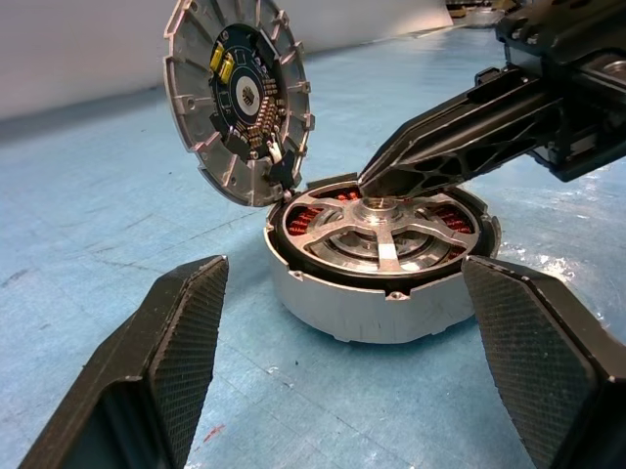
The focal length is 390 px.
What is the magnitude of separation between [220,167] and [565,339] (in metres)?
0.115

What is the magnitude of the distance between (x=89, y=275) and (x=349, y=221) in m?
0.138

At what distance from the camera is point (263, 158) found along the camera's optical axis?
0.169 m

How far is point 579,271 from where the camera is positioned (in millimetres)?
174

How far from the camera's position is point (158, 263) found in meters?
0.202

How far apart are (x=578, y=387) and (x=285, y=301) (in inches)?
3.96

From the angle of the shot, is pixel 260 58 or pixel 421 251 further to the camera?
pixel 260 58

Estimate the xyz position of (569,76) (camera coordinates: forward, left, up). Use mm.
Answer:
(121, -83, 51)

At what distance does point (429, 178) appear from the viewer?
0.149 metres

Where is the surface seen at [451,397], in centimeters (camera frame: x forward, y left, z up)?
(12.4, -4.5, -5.3)

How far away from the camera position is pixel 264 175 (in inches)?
6.54

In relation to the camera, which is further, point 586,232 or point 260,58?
point 586,232

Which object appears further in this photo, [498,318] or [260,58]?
[260,58]

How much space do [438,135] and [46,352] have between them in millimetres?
177

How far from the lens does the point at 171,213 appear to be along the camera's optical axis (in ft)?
0.812

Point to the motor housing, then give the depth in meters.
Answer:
(378, 293), 0.119 meters

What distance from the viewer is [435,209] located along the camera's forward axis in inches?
6.55

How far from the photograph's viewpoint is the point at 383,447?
111 mm
